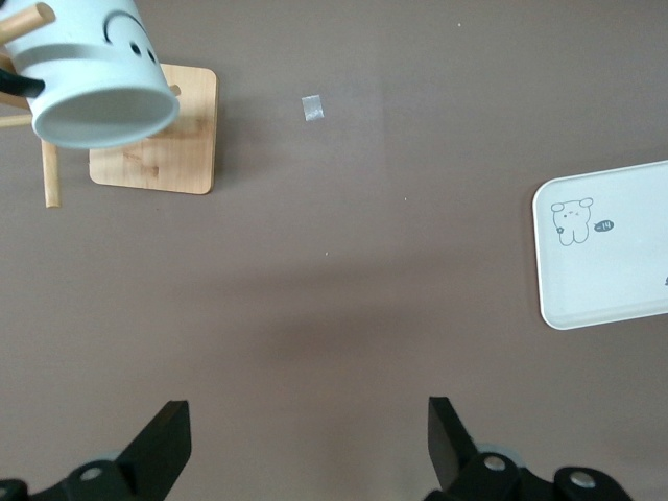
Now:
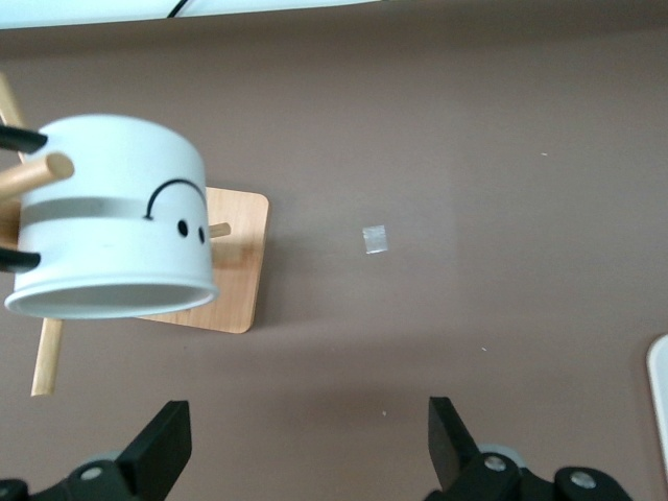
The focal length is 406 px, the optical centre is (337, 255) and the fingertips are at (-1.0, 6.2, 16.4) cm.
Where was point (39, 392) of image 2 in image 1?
[51, 205]
